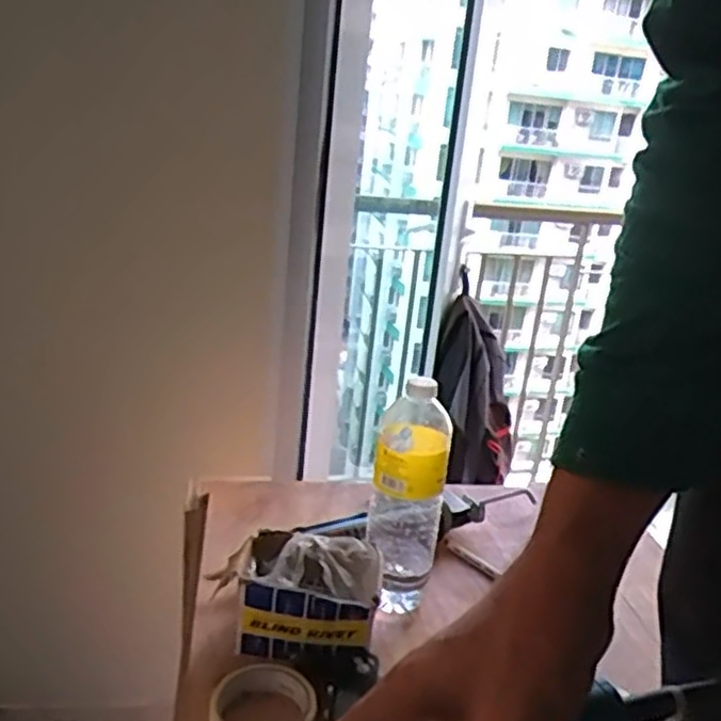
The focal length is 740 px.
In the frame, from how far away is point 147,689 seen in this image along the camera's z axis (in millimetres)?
1371

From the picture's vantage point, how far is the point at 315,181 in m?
1.19

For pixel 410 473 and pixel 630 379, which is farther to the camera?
pixel 410 473

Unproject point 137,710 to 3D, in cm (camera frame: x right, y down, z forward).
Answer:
(-41.6, 65.2, 136.8)

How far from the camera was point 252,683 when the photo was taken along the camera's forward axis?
0.67m

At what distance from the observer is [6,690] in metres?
1.29

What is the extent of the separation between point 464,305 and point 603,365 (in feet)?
4.51

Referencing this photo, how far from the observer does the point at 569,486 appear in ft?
1.11

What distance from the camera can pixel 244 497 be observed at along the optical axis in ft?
3.18

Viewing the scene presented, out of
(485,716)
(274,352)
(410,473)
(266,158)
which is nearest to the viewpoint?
(485,716)

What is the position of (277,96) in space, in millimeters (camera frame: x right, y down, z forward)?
(-114, -365, 1018)

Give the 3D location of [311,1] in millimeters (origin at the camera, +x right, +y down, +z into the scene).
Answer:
(-69, -508, 1040)

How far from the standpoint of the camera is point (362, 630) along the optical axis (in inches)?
27.19

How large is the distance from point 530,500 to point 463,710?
723 mm

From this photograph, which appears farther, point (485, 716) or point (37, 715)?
point (37, 715)

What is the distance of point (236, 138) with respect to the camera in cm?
93.0

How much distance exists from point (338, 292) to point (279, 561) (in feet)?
2.36

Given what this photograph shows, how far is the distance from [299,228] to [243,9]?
38.3 cm

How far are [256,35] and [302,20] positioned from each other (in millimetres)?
150

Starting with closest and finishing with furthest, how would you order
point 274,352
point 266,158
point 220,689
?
point 220,689 < point 266,158 < point 274,352

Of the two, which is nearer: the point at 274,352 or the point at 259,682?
the point at 259,682

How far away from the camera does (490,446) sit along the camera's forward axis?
1.75 m

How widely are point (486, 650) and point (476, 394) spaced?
1397 mm
